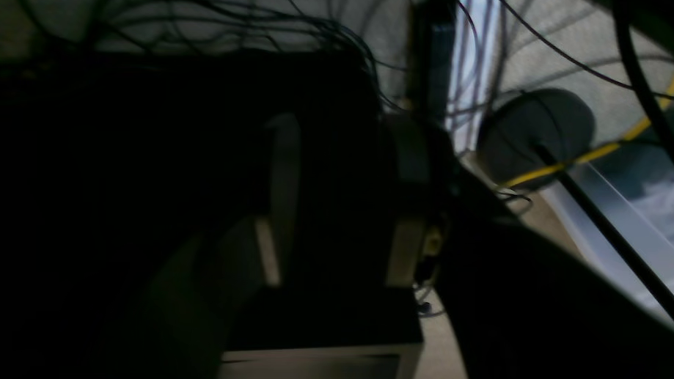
Operator: depth from camera for the point at (x=152, y=42)
Robot: Roughly 61.1 cm.
Operator: depth from camera for the point at (x=462, y=46)
Robot: Roughly 61.1 cm.
Operator: depth from camera for the point at (x=581, y=10)
Robot: Roughly 60.8 cm.
Operator: depth from camera for the point at (x=454, y=91)
Robot: Roughly 66.3 cm.
Operator: depth from camera for the point at (x=368, y=63)
Robot: Roughly 63.7 cm.
